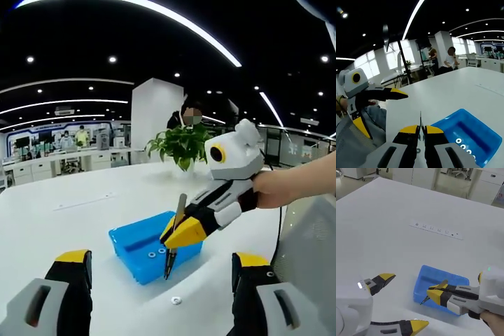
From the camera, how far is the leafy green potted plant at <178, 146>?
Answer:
0.756 m
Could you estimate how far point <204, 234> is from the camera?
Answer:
0.152 m
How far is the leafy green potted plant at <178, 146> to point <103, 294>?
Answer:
0.695 m
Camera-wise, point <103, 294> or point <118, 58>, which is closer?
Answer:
Point <103, 294>
